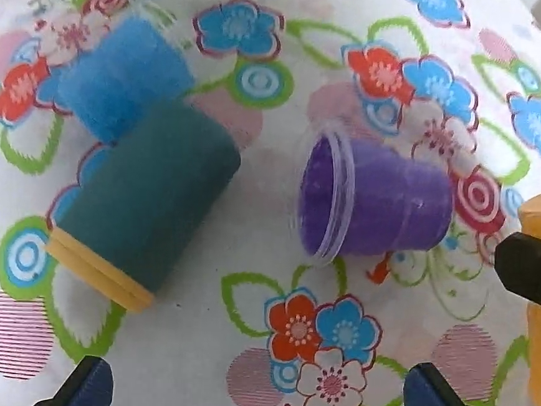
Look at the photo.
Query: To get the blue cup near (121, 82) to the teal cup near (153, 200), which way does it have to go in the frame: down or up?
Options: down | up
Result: down
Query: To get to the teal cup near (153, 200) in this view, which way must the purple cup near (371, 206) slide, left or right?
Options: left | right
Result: left
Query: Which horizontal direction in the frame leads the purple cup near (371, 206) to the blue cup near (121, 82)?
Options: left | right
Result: left
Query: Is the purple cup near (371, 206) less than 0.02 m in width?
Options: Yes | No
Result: No
